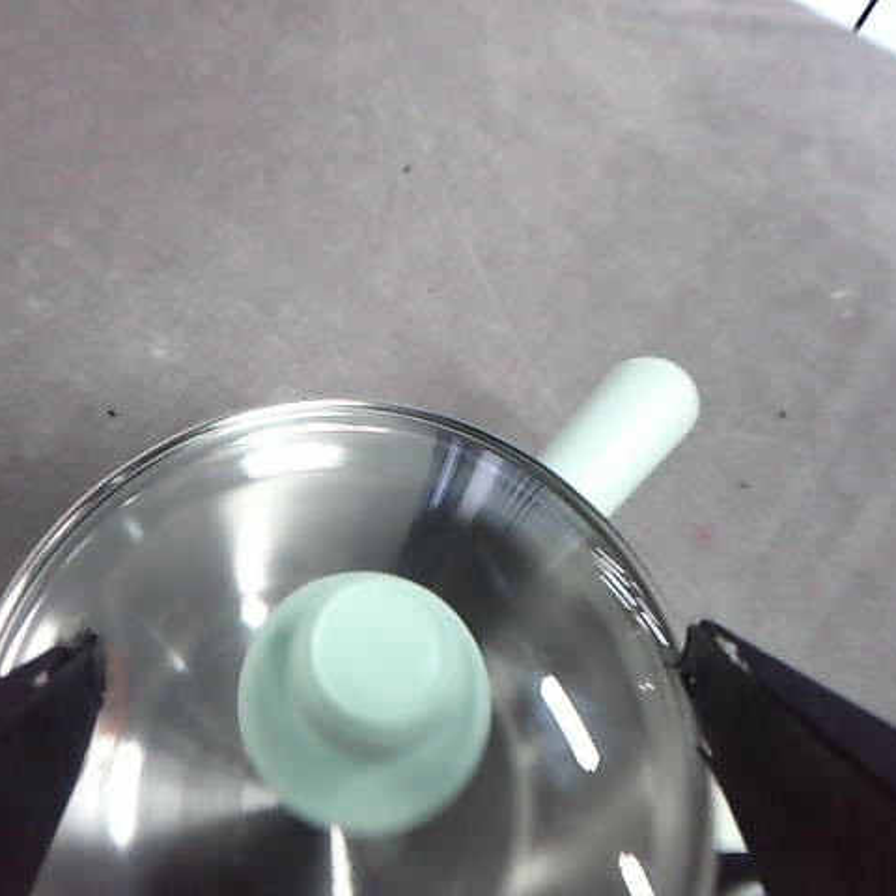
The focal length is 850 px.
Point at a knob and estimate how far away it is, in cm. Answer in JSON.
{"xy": [366, 697], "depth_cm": 14.7}
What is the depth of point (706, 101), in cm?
55.9
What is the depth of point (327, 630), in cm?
15.1
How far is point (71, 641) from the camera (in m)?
0.117
